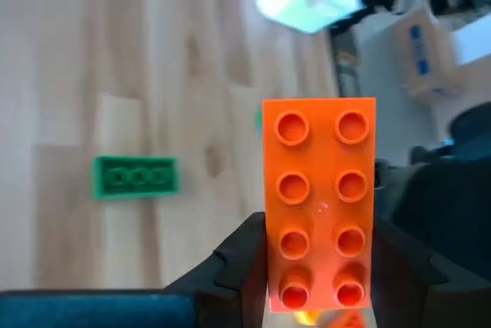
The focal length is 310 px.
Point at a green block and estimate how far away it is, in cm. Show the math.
Pixel: (130, 177)
Opposite edges: (135, 157), (135, 197)
Span in the image = 197 - 157 = 40 px
Physical span ≈ 3.3 cm
Distance = focal length × physical span / span in the image = 310 × 3.3 / 40 = 25.6 cm
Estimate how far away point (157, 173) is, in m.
0.268
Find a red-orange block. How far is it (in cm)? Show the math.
Pixel: (318, 130)
Opposite edges: (318, 99), (322, 309)
Span in the image = √((322 - 318)² + (309 - 99)²) = 210 px
Physical span ≈ 6.2 cm
Distance = focal length × physical span / span in the image = 310 × 6.2 / 210 = 9.2 cm
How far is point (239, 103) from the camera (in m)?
0.372
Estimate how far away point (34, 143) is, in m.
0.228
